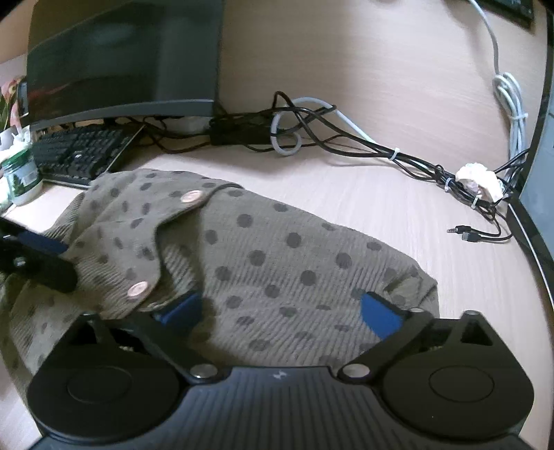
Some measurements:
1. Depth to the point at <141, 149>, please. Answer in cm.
roughly 38.7 cm
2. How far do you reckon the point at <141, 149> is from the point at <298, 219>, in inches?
roughly 14.5 in
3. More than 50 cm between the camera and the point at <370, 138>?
nope
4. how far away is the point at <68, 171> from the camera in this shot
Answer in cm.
roughly 28.7 cm
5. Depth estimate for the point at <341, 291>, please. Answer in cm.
roughly 13.6 cm
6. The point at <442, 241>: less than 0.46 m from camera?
yep
